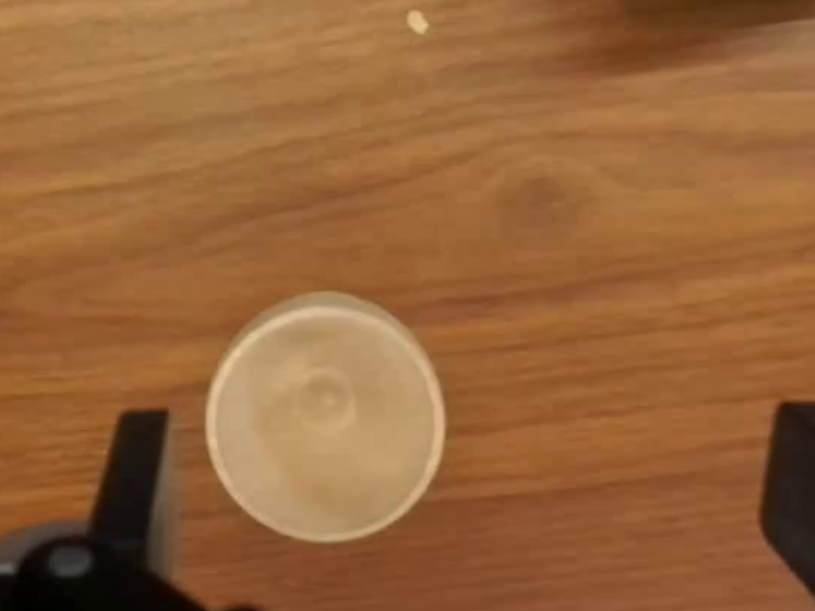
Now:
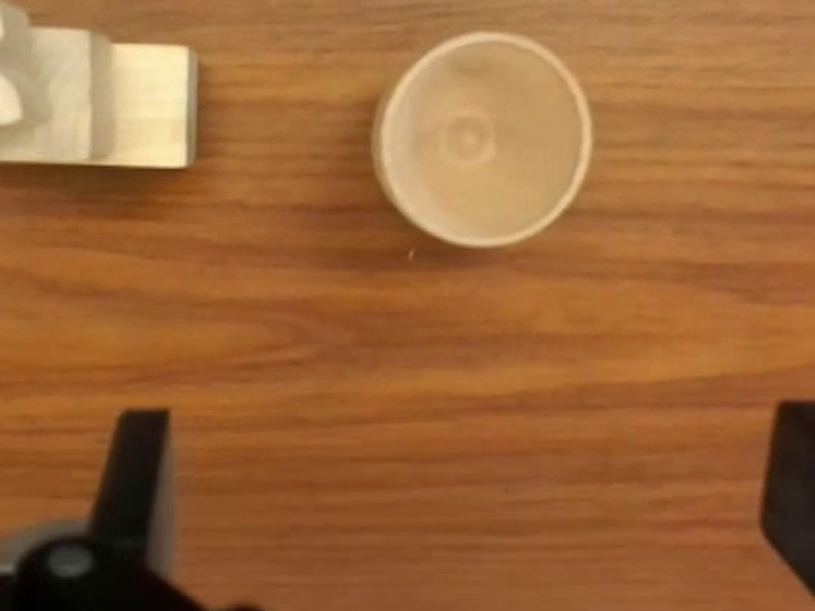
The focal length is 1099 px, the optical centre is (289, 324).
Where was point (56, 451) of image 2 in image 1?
[730, 344]
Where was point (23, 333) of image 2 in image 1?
[683, 204]
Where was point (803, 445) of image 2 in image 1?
on the gripper
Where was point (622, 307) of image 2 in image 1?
out of view
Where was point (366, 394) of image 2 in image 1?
out of view
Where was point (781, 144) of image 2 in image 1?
out of view
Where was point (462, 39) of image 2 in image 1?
out of view
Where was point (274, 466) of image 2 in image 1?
out of view
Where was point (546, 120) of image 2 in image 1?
out of view
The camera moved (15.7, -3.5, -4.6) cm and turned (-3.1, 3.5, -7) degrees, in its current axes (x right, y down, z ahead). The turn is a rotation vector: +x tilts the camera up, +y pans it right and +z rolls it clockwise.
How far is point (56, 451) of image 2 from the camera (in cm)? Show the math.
Same point in image 1: (730, 344)
Lens distortion: small
With the camera's turn undone = (730, 344) rotated by (3.1, -3.5, 7) degrees = (652, 333)
Disparity in x = 652 - 56 = 596 px
Pixels from centre = 652 - 289 = 363 px
Depth = (focal length * move right - pixels from centre * move ahead) / disparity = (1099 * 15.7 - 363 * (-4.6)) / 596 = (17254.3 - (-1669.8)) / 596 = 18924.1 / 596 = 31.8 cm
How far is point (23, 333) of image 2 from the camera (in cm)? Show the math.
Same point in image 1: (683, 204)
Lens distortion: small
With the camera's turn undone = (683, 204) rotated by (3.1, -3.5, 7) degrees = (626, 191)
Disparity in x = 626 - 23 = 603 px
Pixels from centre = 626 - 289 = 337 px
Depth = (focal length * move right - pixels from centre * move ahead) / disparity = (1099 * 15.7 - 337 * (-4.6)) / 603 = (17254.3 - (-1550.2)) / 603 = 18804.5 / 603 = 31.2 cm
